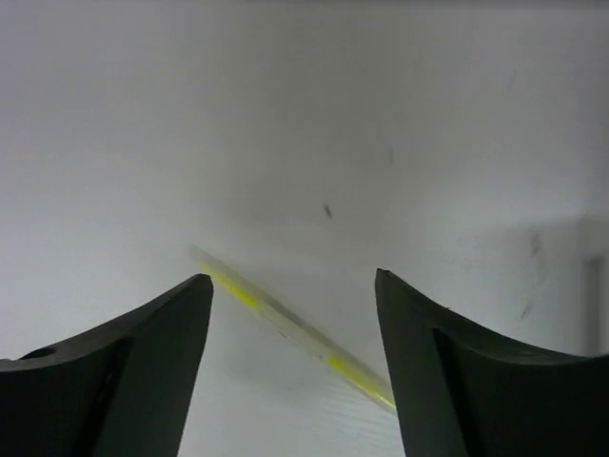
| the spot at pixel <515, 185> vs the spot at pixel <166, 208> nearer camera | the spot at pixel <515, 185> |
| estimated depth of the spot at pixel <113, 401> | 7 cm |
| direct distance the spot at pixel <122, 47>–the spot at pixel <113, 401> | 25 cm |
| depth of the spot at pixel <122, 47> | 25 cm |
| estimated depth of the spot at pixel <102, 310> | 26 cm |
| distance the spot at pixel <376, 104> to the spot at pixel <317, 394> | 17 cm |
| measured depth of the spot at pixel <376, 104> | 21 cm |
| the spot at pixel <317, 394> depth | 23 cm |
